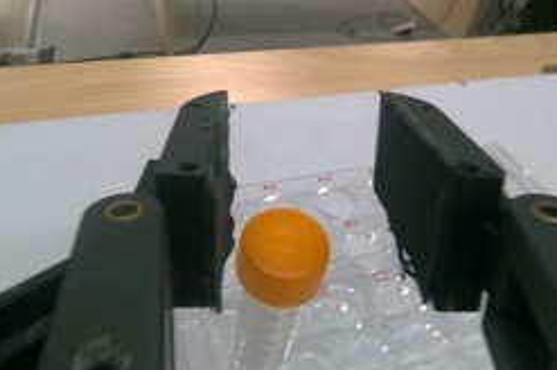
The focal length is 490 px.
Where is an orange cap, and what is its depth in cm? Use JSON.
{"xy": [283, 249], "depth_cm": 11.0}
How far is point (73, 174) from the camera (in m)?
0.28
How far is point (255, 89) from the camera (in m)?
0.41
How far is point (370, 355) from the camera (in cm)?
19.5
